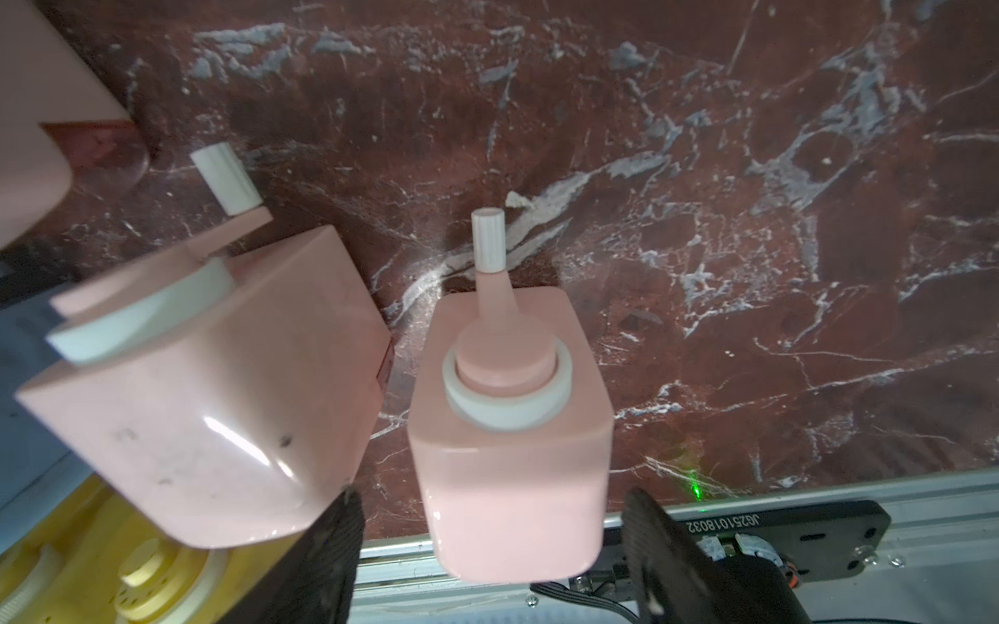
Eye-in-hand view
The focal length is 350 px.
- depth of the pink sharpener @ 513,432 (m): 0.08
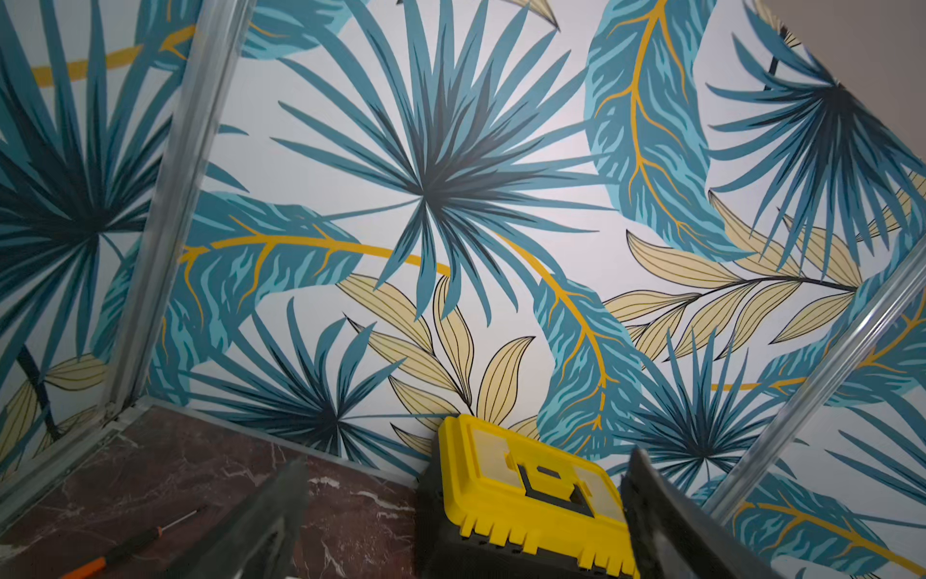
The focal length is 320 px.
- depth of the toolbox @ 525,497 (m): 0.46
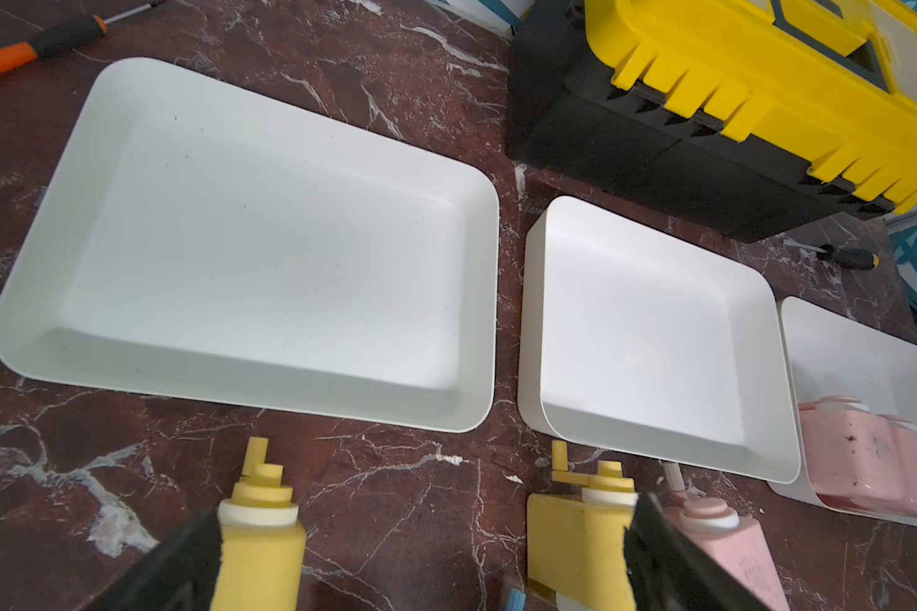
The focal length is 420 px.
- depth of the orange-and-black screwdriver @ 21,49 (m): 0.26
